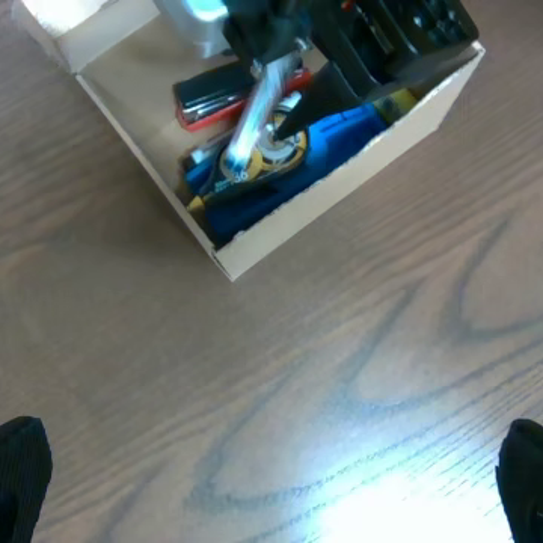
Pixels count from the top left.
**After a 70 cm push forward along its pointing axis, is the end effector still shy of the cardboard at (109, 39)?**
No.

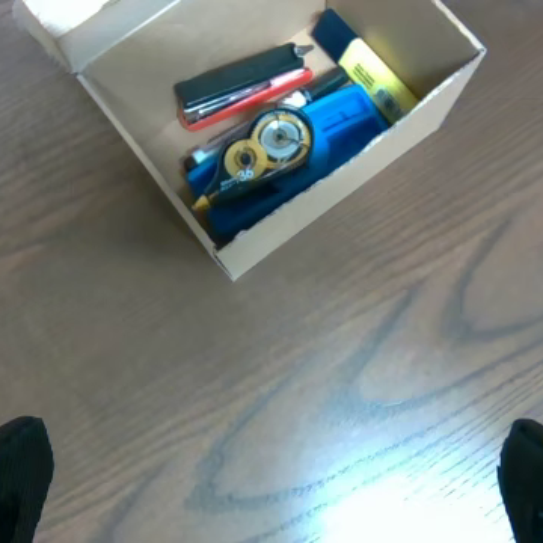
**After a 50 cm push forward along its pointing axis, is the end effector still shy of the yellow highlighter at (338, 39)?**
No.

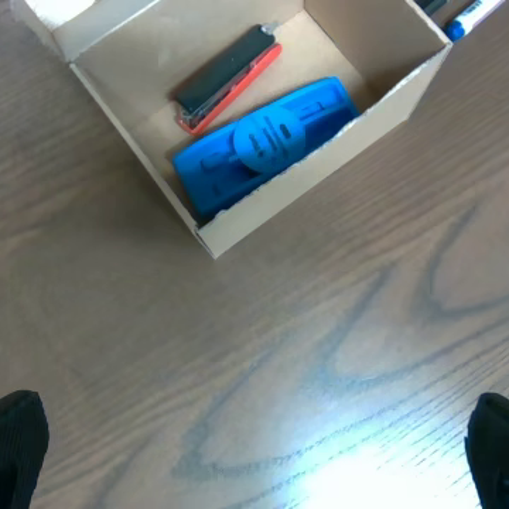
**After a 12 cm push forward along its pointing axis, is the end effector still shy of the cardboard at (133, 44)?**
Yes.

